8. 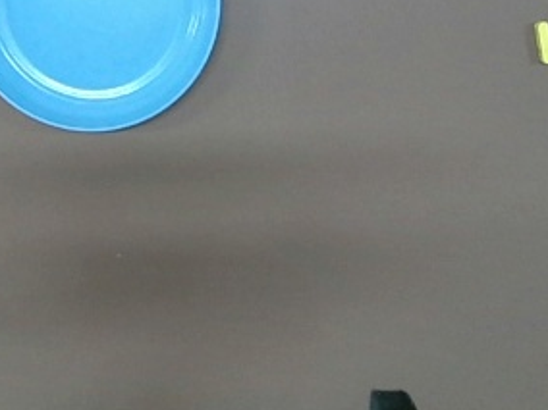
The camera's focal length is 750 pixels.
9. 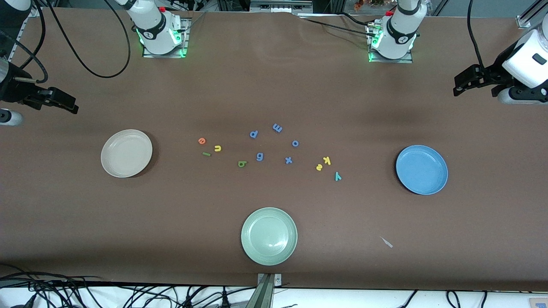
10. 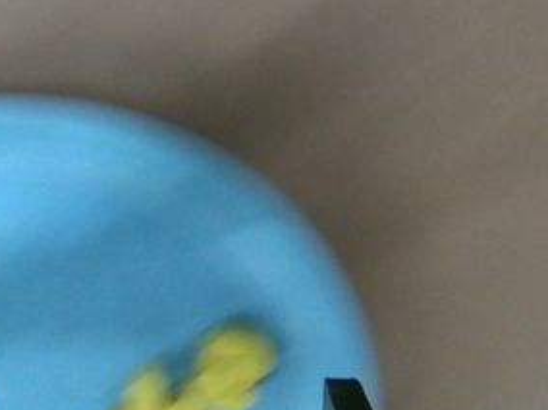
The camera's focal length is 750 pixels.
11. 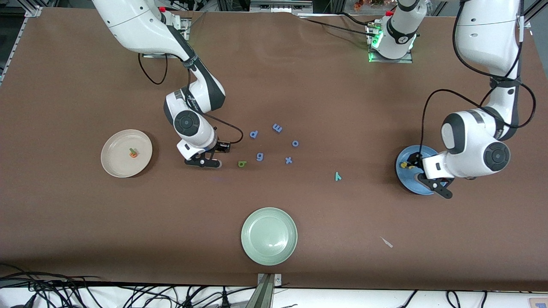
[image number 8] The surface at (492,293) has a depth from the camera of 65.9 centimetres.
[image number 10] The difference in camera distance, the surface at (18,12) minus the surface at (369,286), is -4.8 centimetres.
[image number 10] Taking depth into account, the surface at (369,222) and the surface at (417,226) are 1.5 centimetres apart.
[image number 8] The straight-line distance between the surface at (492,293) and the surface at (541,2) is 24.3 centimetres.
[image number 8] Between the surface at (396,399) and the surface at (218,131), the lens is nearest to the surface at (396,399).
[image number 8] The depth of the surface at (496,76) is 60.4 centimetres.
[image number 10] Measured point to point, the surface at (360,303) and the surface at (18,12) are 13.1 centimetres apart.
